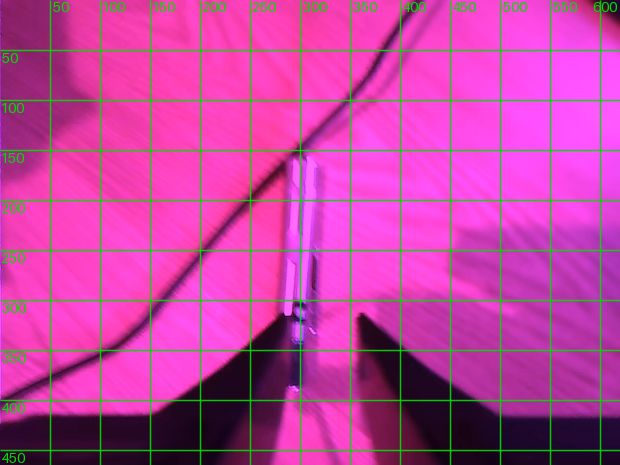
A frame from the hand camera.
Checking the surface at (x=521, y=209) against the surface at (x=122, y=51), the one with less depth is the surface at (x=521, y=209).
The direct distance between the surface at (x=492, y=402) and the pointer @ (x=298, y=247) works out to 0.115 metres.
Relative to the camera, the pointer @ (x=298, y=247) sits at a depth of 0.210 metres.
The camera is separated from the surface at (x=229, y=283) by 0.224 metres.
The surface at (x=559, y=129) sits 0.220 metres from the camera.
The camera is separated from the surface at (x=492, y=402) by 0.204 metres.
